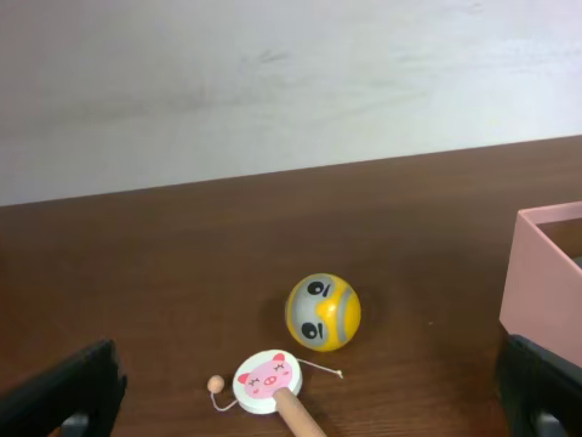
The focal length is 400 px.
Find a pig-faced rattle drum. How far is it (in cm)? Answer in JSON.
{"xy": [267, 380], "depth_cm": 28.1}
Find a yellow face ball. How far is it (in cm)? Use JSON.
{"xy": [324, 302], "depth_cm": 28.1}
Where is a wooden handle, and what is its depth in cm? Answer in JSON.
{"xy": [294, 413], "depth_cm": 25.5}
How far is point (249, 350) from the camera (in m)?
0.322
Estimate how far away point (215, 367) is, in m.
0.312
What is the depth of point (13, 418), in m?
0.062
